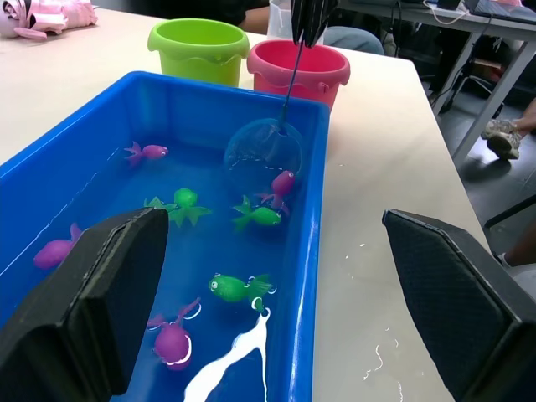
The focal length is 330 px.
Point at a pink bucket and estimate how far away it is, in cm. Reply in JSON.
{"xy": [327, 79], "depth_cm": 32.6}
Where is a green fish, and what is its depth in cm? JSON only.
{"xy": [228, 288], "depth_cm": 20.4}
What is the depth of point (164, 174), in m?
0.308
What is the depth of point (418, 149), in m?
0.428
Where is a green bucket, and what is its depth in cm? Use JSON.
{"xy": [199, 49], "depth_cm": 35.2}
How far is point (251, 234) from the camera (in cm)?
25.4
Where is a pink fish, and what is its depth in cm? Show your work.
Position in the image: (54, 251)
Edge pixels: (39, 267), (79, 227)
Size in the image = sqrt((79 - 39)**2 + (267 - 227)**2) = 57 px
Real size ~ 3.8 cm
Distance = focal length * real size / size in the image = 330 * 3.8 / 57 = 22.0 cm
